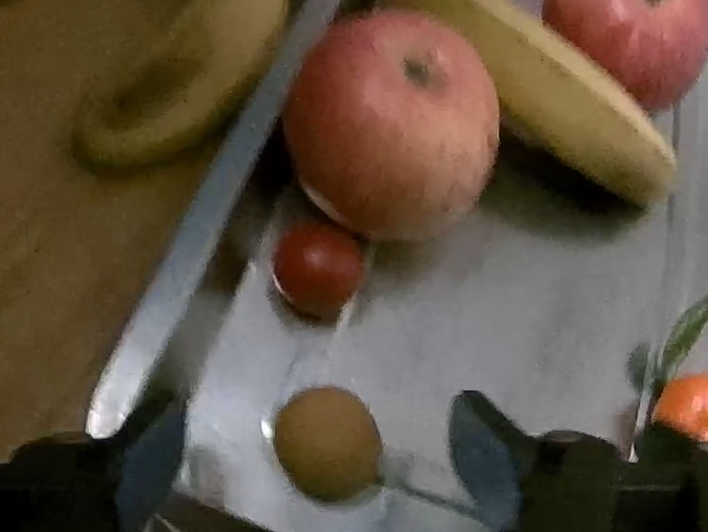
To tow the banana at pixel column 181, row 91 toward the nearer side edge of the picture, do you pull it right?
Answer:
no
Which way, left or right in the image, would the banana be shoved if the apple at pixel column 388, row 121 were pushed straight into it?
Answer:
left
